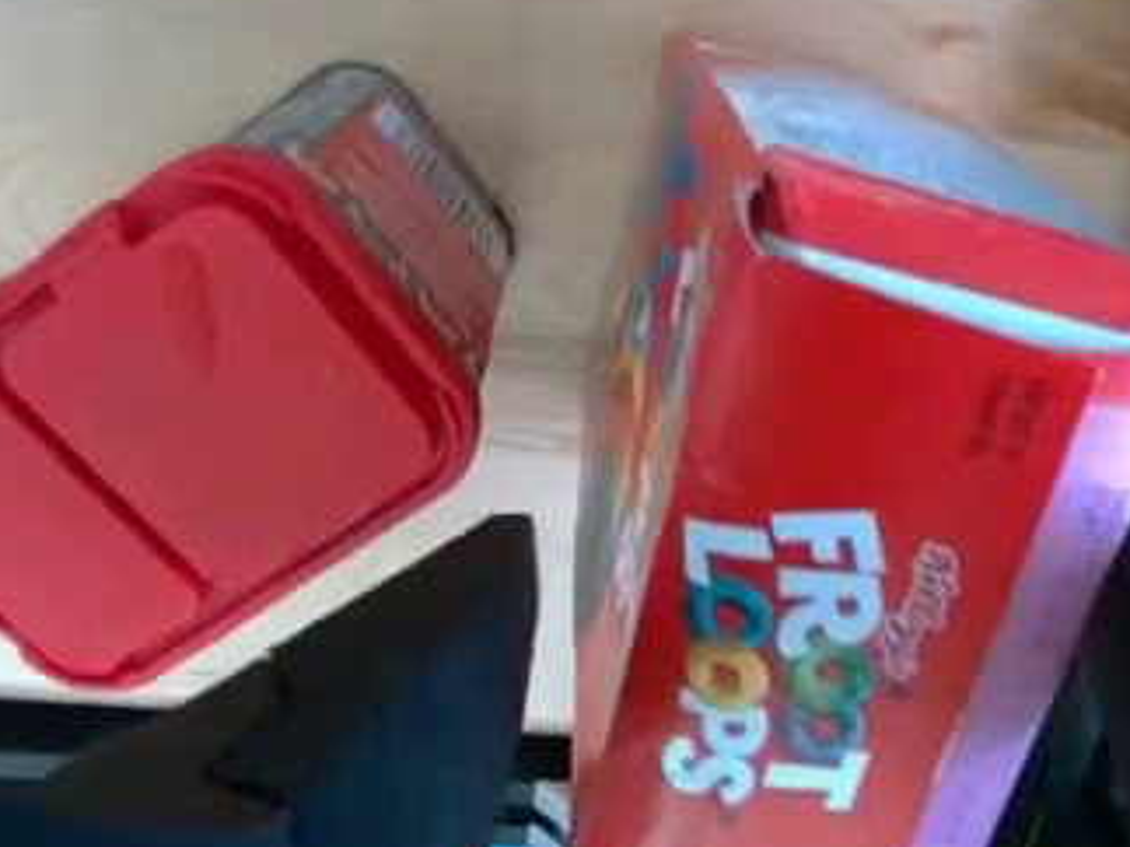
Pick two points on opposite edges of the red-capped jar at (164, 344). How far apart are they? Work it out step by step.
Real span ≈ 4.5 cm
Endpoints: (84, 221), (314, 572)
Span in the image = √((314 - 84)² + (572 - 221)²) = 420 px
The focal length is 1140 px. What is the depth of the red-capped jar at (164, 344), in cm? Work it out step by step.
Distance from the camera = focal length × real span / span in the image = 1140 × 4.5 / 420 = 12.2 cm
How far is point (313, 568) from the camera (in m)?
0.133
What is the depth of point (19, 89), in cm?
18.2
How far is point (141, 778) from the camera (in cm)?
6.0
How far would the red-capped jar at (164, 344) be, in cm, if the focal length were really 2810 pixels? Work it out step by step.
Distance from the camera = focal length × real span / span in the image = 2810 × 4.5 / 420 = 30.1 cm
